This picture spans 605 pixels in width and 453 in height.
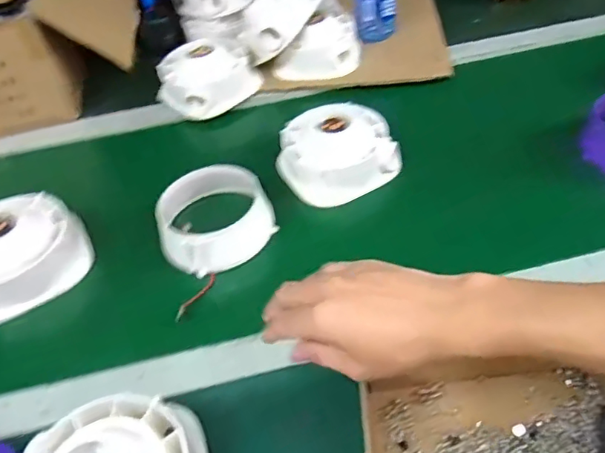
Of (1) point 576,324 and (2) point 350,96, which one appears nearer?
(1) point 576,324

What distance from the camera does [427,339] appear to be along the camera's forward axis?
1.051ft

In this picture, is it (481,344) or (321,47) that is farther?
(321,47)

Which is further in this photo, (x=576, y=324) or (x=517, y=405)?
(x=517, y=405)

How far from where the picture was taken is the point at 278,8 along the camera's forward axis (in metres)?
0.766

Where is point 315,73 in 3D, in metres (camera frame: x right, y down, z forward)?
(0.021, -0.238, 0.799)

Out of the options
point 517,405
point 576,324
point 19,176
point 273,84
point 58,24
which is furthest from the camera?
point 19,176

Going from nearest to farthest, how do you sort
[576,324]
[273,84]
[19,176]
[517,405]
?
[576,324], [517,405], [273,84], [19,176]

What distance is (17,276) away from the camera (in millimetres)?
598

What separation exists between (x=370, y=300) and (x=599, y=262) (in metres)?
0.320

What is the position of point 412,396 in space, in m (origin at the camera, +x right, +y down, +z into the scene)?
(0.093, 0.140, 0.450)

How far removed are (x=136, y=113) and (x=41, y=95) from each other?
145mm

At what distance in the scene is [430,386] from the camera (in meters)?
0.453

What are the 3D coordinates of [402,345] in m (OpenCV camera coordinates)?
(0.062, 0.071, 0.324)

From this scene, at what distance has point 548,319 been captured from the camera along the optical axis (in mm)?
302

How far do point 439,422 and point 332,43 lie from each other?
1.855 ft

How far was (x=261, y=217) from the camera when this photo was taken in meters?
0.606

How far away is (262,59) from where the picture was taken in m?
0.783

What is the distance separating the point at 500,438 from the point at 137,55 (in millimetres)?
757

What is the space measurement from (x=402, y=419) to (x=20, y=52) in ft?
2.181

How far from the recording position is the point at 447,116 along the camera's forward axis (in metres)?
0.902

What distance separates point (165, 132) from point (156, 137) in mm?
17

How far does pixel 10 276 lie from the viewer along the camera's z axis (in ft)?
1.948
